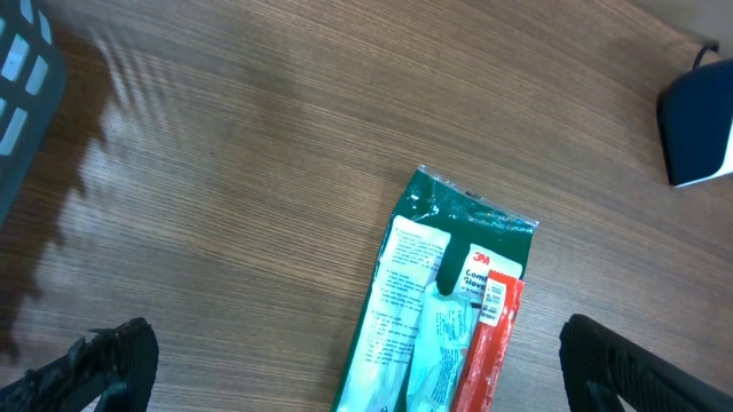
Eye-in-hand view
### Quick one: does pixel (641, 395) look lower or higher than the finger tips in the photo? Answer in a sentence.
Pixel (641, 395) is lower in the photo.

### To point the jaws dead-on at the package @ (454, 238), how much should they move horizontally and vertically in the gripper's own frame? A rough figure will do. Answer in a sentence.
You'd move 7 cm right and 9 cm down.

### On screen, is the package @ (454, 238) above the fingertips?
Yes.

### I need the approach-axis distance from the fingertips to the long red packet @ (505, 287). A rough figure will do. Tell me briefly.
About 19 cm along the axis.

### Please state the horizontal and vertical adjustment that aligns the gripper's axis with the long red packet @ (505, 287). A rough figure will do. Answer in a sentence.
Shift 12 cm right and 13 cm down.

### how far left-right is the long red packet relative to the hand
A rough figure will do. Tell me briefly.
Estimate: 12 cm right.

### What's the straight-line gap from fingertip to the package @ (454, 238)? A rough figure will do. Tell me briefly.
23 cm away.

